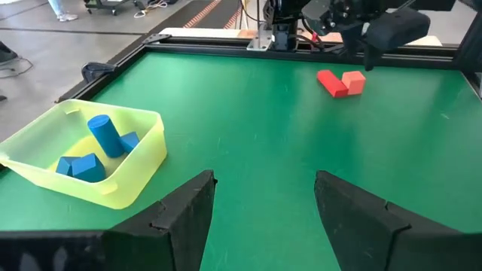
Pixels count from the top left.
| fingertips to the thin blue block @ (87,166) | 300 millimeters. |
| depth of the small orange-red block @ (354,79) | 433 millimeters. |
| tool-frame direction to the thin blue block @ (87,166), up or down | Down. |
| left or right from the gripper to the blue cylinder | Left. |
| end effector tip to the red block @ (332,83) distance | 394 millimeters. |
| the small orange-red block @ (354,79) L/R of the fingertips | Right. |
